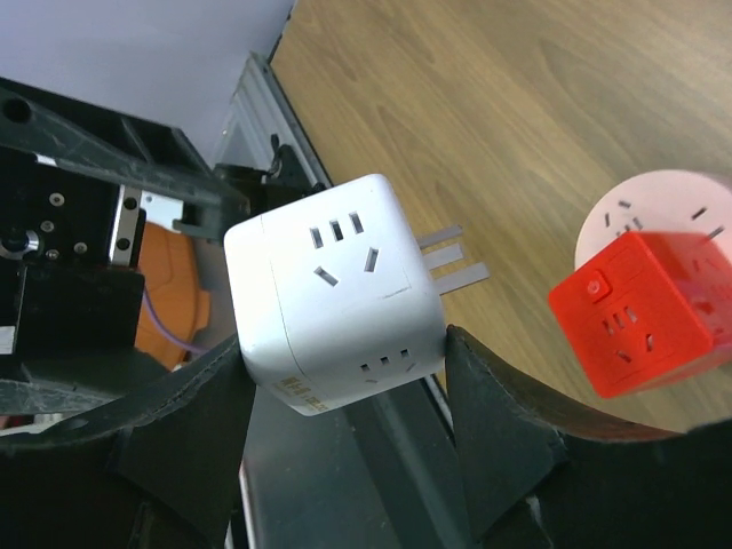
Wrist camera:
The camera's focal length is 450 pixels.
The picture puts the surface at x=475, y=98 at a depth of 0.38 m.
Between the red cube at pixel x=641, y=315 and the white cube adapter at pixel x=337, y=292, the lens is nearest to the white cube adapter.
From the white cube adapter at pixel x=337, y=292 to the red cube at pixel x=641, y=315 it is 0.14 m.
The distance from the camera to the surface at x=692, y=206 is 0.23 m.
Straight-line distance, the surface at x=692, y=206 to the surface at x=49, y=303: 0.31 m.
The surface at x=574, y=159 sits 0.31 m from the camera.
